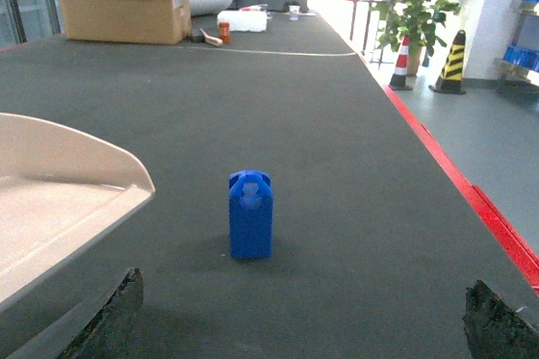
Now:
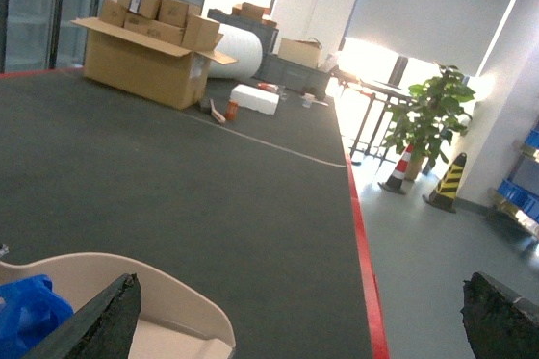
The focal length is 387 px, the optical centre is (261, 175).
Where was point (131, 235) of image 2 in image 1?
[178, 139]
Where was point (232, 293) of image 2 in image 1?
[295, 161]
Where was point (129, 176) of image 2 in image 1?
[152, 100]
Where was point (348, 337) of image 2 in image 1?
[420, 170]
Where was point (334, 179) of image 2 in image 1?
[348, 65]
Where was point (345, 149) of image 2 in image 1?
[348, 41]
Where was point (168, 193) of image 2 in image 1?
[197, 104]
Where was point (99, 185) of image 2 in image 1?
[128, 111]
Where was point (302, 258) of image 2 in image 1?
[348, 125]
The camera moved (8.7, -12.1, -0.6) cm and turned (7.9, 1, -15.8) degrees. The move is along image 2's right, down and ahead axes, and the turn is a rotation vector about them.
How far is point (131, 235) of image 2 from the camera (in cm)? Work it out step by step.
In image 1: (178, 139)
Lens distortion: small
Without the rotation = (178, 139) rotated by (-7.9, -1, 15.8) degrees = (177, 170)
Parallax in y = 170 − 235 = -65 px
Pixels from centre = 170 − 175 = -5 px
Depth = (focal length × move down − pixels from centre × move ahead) ÷ parallax = (387 × (-12.1) − (-5) × (-0.6)) ÷ (-65) = (-4682.7 − 3) ÷ (-65) = -4685.7 ÷ (-65) = 72.1 cm
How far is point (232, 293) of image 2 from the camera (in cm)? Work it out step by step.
In image 1: (295, 161)
Lens distortion: small
Without the rotation = (295, 161) rotated by (-7.9, -1, 15.8) degrees = (284, 223)
Parallax in y = 223 − 293 = -70 px
Pixels from centre = 223 − 175 = 48 px
Depth = (focal length × move down − pixels from centre × move ahead) ÷ parallax = (387 × (-12.1) − 48 × (-0.6)) ÷ (-70) = (-4682.7 − (-28.8)) ÷ (-70) = -4653.9 ÷ (-70) = 66.5 cm
